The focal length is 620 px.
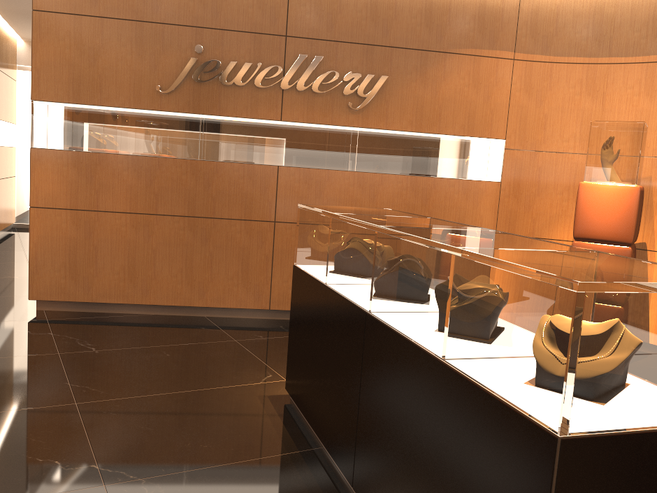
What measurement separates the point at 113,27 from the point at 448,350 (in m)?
4.61

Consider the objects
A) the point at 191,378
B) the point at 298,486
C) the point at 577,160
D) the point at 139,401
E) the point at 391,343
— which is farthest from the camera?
the point at 577,160

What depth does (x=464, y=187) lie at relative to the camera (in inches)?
233

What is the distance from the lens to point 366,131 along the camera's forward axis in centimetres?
574

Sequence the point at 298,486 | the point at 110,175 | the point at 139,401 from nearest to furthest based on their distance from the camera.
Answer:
the point at 298,486
the point at 139,401
the point at 110,175

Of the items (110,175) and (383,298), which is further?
(110,175)

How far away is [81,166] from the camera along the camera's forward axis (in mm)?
5462

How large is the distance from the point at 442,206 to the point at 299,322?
2721mm

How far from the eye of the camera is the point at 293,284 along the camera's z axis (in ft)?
12.4

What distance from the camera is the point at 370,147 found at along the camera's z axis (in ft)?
18.9

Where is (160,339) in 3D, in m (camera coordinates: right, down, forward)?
(-1.35, 0.75, 4.98)

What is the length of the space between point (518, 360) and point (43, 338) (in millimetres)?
4166

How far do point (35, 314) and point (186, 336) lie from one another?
1.46 meters

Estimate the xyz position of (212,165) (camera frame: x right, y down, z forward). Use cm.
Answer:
(-105, -73, 560)

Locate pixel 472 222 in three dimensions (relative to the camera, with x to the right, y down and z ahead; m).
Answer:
(1.39, -0.24, 5.97)

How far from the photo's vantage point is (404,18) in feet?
18.5

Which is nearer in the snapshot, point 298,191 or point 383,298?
point 383,298

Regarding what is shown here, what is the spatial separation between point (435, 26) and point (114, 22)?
9.33 feet

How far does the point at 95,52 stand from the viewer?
17.6ft

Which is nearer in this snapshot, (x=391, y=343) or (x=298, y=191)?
(x=391, y=343)

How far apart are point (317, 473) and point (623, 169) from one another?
3.57m

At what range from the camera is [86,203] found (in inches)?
217

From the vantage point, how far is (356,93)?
5.68 metres
